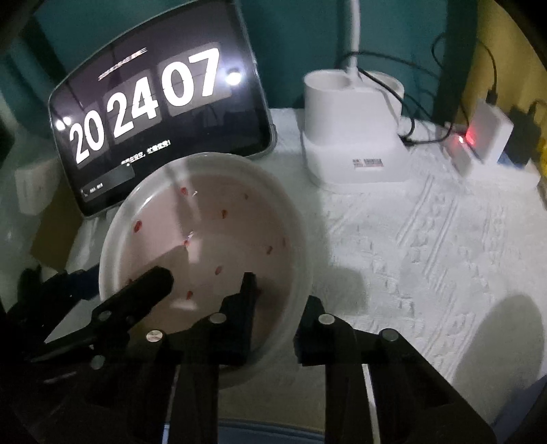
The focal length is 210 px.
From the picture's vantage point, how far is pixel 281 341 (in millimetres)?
68

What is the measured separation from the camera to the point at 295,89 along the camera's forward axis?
0.652ft

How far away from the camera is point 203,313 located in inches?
5.09

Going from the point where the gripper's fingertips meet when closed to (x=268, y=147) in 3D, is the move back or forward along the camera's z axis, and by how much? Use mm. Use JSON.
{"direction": "forward", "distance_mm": 51}

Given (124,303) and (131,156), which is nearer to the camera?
(124,303)

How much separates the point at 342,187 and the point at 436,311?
0.121 m

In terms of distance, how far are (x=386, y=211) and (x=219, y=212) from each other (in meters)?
0.125

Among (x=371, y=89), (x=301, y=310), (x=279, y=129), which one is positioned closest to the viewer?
(x=301, y=310)

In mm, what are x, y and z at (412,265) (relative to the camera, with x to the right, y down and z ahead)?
(100, 31, 122)

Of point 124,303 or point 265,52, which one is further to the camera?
point 265,52

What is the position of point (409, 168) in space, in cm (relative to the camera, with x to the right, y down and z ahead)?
(12.7, -4.9, 16.0)

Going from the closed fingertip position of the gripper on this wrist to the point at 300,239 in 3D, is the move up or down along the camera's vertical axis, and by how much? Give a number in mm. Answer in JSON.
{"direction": "up", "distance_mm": 29}

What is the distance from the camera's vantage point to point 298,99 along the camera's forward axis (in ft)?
0.698

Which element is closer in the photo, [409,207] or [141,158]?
[409,207]

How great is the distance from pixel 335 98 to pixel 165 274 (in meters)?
0.171

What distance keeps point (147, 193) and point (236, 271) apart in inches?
3.08

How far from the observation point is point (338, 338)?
6.5 cm

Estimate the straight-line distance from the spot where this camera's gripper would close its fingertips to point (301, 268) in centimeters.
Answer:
5.2

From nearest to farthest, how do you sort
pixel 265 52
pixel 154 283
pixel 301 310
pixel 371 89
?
pixel 301 310 < pixel 154 283 < pixel 371 89 < pixel 265 52

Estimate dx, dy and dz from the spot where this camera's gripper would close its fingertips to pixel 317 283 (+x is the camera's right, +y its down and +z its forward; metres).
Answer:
(0.029, 0.004, 0.001)

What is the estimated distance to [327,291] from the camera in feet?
0.415

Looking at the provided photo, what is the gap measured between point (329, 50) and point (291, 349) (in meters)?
0.246

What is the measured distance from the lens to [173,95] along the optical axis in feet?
0.483

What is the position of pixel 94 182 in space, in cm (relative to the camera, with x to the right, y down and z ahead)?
(-19.7, -4.5, 16.9)

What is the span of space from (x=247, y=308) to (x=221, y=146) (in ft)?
0.468

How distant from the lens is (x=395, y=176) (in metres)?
0.156

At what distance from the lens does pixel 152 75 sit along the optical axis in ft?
0.439
